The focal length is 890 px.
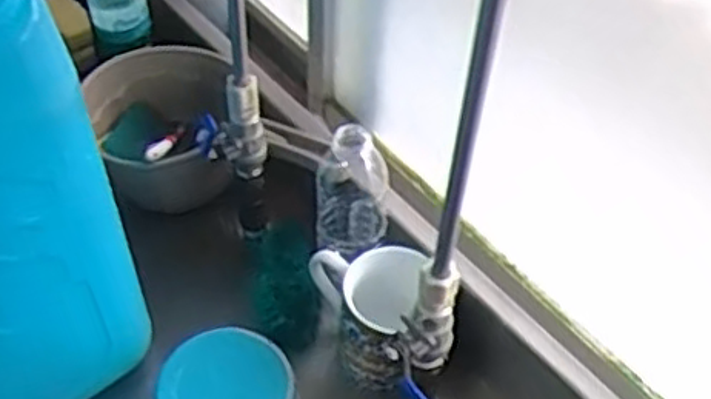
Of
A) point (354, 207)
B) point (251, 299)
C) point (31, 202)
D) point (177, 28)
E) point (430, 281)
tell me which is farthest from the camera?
point (177, 28)

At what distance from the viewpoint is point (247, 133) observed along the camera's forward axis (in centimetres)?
76.7

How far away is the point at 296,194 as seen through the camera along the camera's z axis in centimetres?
103.4

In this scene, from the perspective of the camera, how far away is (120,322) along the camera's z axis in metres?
0.700

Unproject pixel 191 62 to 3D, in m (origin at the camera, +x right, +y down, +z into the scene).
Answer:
(-0.170, -0.143, 0.919)

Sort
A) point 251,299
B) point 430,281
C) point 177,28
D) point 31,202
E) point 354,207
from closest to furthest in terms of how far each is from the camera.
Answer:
1. point 31,202
2. point 430,281
3. point 354,207
4. point 251,299
5. point 177,28

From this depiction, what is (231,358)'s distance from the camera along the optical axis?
0.755m

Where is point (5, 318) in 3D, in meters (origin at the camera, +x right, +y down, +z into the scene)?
(-0.243, 0.082, 0.605)

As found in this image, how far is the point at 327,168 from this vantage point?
2.522 ft

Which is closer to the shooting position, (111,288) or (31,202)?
(31,202)

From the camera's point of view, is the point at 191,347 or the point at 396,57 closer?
the point at 191,347

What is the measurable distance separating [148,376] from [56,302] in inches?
5.87

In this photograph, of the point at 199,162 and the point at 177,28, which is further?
the point at 177,28

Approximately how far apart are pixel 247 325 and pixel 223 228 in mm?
113

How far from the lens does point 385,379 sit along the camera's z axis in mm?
767

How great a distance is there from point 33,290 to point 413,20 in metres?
0.471

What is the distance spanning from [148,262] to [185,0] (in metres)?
0.353

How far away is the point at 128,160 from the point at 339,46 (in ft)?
0.821

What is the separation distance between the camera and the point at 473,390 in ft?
2.688

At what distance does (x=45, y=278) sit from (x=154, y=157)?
0.240m

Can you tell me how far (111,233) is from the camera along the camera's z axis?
644 millimetres

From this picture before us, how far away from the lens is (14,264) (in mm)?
579

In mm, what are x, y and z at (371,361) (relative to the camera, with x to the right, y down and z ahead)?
(13, 136, 756)
